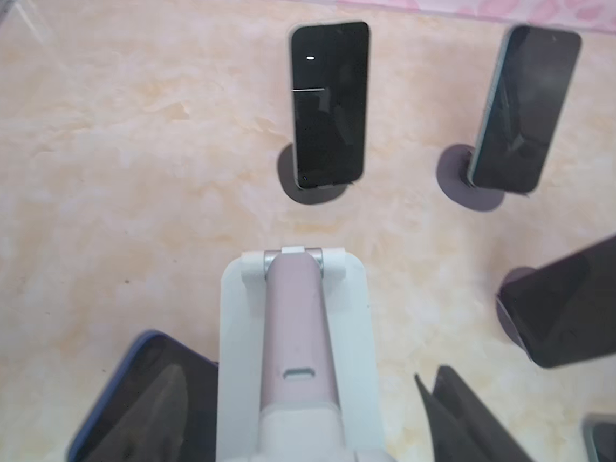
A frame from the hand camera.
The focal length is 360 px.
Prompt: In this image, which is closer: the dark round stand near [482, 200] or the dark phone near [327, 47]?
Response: dark phone

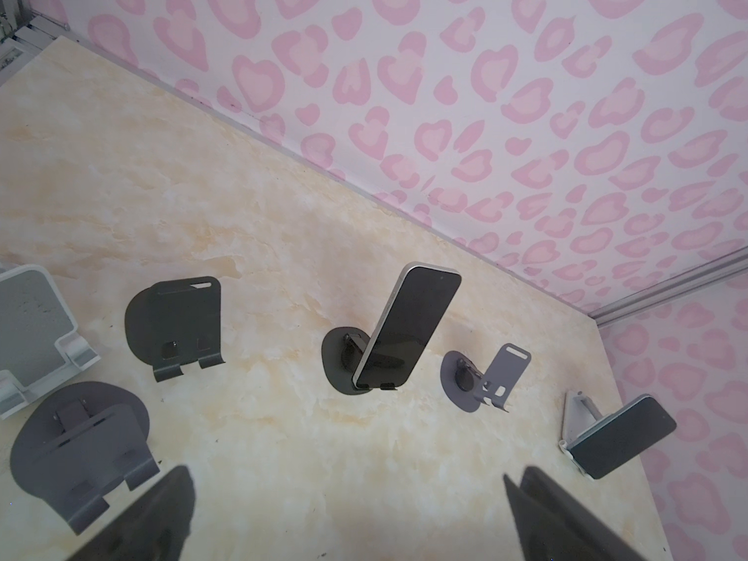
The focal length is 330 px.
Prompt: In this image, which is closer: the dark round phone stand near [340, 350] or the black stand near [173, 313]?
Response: black stand

